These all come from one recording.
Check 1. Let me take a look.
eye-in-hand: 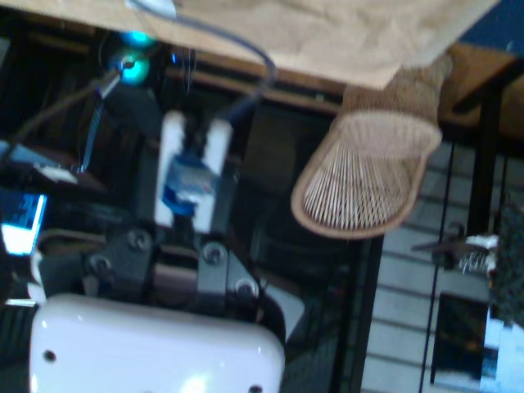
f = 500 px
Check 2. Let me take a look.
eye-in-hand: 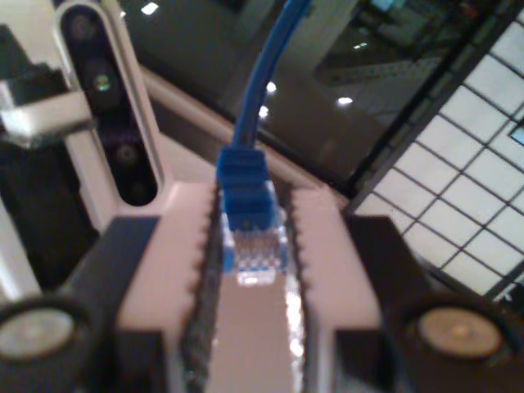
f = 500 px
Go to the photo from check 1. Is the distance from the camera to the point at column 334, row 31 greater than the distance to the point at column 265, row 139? no
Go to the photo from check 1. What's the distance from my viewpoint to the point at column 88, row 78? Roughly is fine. It's roughly 1.8 metres from the lens.
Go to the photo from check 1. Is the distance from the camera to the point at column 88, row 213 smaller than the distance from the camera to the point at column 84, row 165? no
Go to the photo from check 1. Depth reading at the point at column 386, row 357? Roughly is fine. Depth: 2.3 metres.
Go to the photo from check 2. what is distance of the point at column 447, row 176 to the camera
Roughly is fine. It's 2.3 metres away.
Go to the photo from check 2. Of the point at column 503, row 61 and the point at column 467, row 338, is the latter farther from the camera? no
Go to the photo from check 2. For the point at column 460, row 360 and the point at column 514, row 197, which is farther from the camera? I think the point at column 514, row 197.
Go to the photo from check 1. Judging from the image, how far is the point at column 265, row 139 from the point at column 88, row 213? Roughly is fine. That's roughly 0.9 metres.
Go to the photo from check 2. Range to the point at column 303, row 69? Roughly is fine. 2.4 metres.
